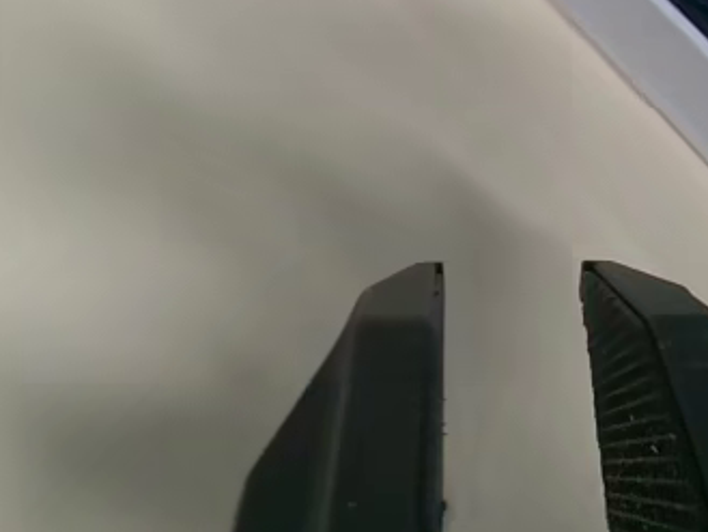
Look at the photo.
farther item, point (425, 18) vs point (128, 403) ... Point (425, 18).
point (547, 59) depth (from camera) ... 130 mm.
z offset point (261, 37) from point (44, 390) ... 21 mm.
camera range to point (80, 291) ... 115 mm.
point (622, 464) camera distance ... 79 mm.
